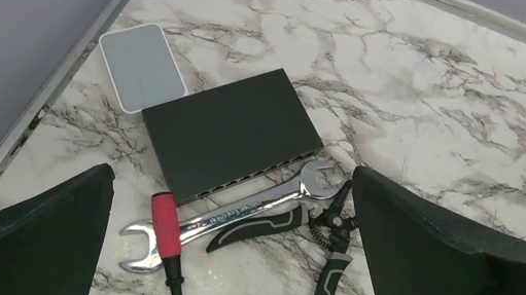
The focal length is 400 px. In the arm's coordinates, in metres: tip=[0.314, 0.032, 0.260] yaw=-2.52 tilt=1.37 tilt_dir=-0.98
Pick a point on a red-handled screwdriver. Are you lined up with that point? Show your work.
Red-handled screwdriver: pixel (163, 207)
Going straight down, the gripper lands at: (198, 273)
Offset right in the picture ≈ -0.036 m
Offset up in the picture ≈ 0.049 m
Picture right, in the arm's axes = (cos(yaw), sin(yaw)) = (cos(-2.52), sin(-2.52)) = (-0.813, -0.582)
Picture up, in the arm's axes = (-sin(yaw), cos(yaw)) = (0.582, -0.813)
Move = offset right × picture right + offset up × picture up = -0.036 × (-0.813, -0.582) + 0.049 × (0.582, -0.813) = (0.058, -0.019) m
Goal = tip + move = (0.314, 0.032) + (0.058, -0.019) = (0.372, 0.013) m
Length of the move = √(0.058² + (-0.019)²) = 0.061 m
Lined up (within 0.02 m)? 0.061 ≥ 0.02, so no
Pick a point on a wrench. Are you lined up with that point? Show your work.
Wrench: pixel (303, 185)
Going straight down, the gripper lands at: (198, 273)
Offset right in the picture ≈ 0.099 m
Offset up in the picture ≈ 0.084 m
Picture right, in the arm's axes = (cos(yaw), sin(yaw)) = (cos(-2.52), sin(-2.52)) = (-0.813, -0.582)
Picture up, in the arm's axes = (-sin(yaw), cos(yaw)) = (0.582, -0.813)
Move = offset right × picture right + offset up × picture up = 0.099 × (-0.813, -0.582) + 0.084 × (0.582, -0.813) = (-0.032, -0.126) m
Goal = tip + move = (0.314, 0.032) + (-0.032, -0.126) = (0.282, -0.094) m
Length of the move = √((-0.032)² + (-0.126)²) = 0.130 m
Lined up (within 0.02 m)? 0.130 ≥ 0.02, so no
